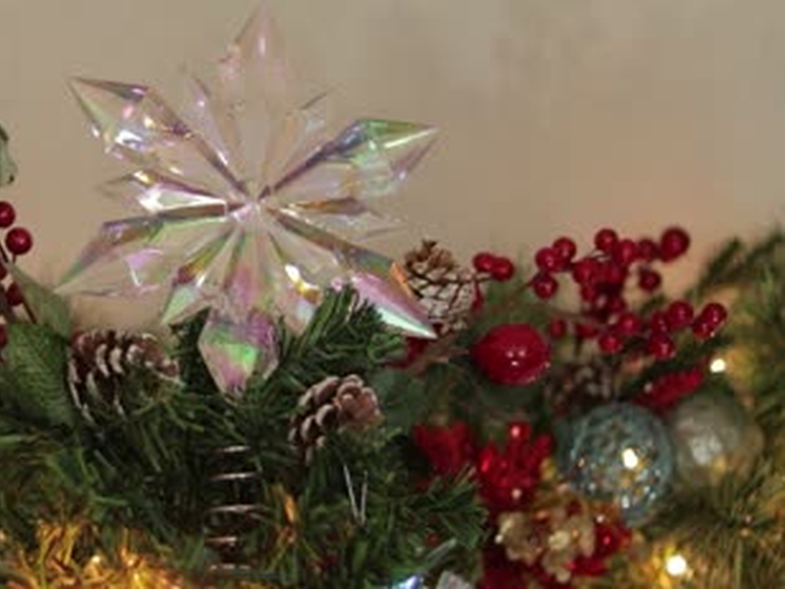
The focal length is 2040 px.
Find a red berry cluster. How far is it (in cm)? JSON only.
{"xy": [612, 286], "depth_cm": 115.1}
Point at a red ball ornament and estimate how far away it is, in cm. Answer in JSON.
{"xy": [511, 355], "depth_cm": 105.2}
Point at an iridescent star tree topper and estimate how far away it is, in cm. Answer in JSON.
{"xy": [245, 205], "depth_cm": 91.9}
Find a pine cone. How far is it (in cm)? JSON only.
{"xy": [115, 368], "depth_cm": 92.4}
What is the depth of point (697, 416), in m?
1.123
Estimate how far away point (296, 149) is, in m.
0.925
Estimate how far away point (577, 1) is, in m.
1.265
